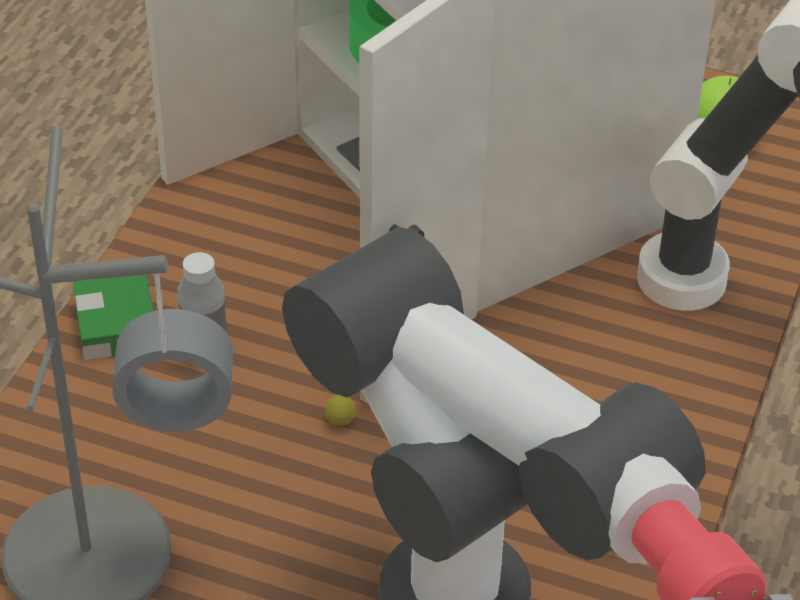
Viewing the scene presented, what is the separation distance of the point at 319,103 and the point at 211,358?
0.64 m

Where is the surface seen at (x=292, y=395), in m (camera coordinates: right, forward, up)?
(-0.105, 1.913, -0.093)

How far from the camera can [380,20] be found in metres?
2.09

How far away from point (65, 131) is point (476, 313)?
166.4 cm

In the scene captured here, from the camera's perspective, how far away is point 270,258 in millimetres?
2054

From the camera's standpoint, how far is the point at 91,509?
1.79 m

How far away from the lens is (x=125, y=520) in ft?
5.84

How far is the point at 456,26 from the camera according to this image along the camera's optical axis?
1691mm

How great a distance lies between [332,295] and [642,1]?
19.78 inches

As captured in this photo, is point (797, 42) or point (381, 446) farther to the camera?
point (381, 446)

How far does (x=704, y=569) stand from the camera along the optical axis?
4.660ft

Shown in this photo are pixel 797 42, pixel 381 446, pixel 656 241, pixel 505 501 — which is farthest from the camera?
pixel 656 241

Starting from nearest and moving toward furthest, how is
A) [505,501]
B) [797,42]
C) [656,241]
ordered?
[505,501] → [797,42] → [656,241]

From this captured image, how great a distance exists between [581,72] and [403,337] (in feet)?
1.41

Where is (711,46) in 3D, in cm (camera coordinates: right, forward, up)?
(58.7, 368.6, 47.8)

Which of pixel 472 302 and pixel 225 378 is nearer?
pixel 225 378

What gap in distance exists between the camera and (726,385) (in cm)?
193.1

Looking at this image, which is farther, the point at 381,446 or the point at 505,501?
the point at 381,446

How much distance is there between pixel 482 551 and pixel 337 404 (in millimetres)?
292

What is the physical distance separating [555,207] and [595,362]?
0.16m

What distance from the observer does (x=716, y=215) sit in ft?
6.40

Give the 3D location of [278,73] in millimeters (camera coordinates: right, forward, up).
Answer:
(-132, 2125, 246)

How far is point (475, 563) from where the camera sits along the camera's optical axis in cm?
163.3
